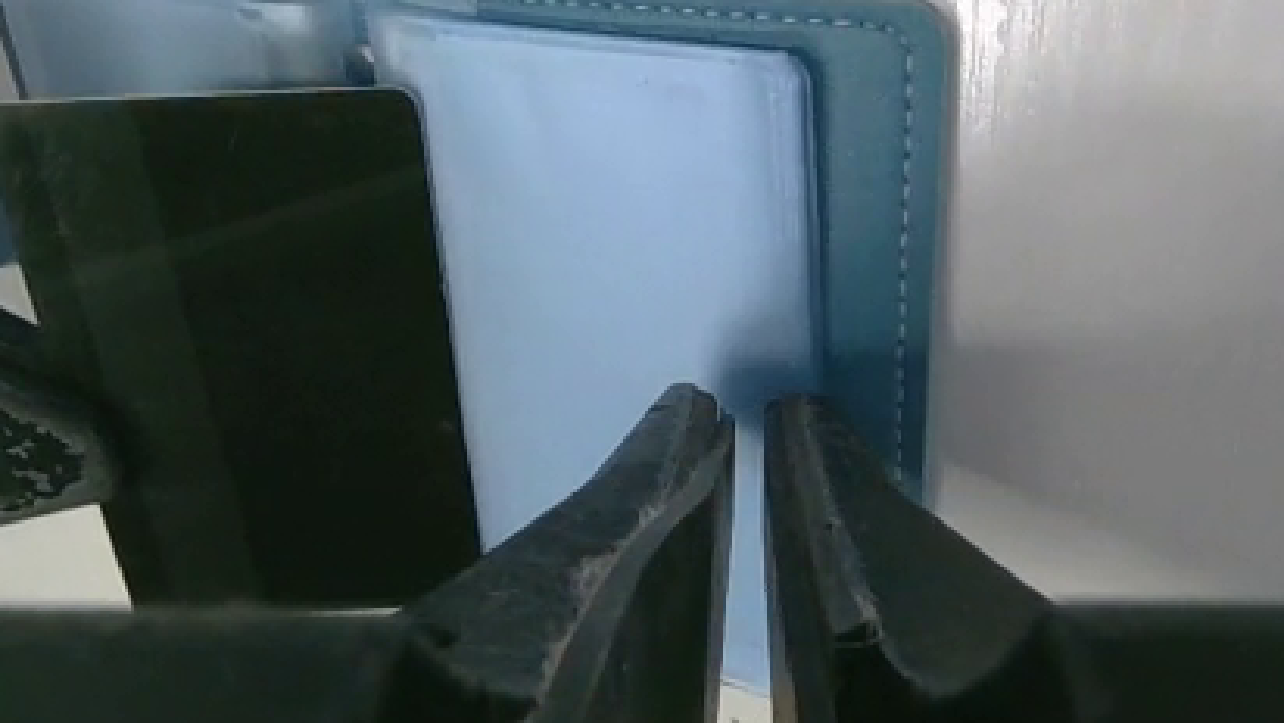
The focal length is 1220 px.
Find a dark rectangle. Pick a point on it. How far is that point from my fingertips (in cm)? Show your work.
Where the fingertips would meet: at (746, 422), depth ≈ 14.9 cm
Dark rectangle: at (229, 253), depth ≈ 16.0 cm
Ahead = object depth - fingertip depth = 16.0 - 14.9 = 1.1 cm
Right of the fingertips ≈ -6.8 cm
Down from the fingertips ≈ -2.1 cm
Distance = √(ahead² + right² + down²) = √(1.1² + (-6.8)² + (-2.1)²) = 7.2 cm
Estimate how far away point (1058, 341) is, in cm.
14.1
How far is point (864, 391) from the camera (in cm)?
15.1
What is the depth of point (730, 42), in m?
0.139
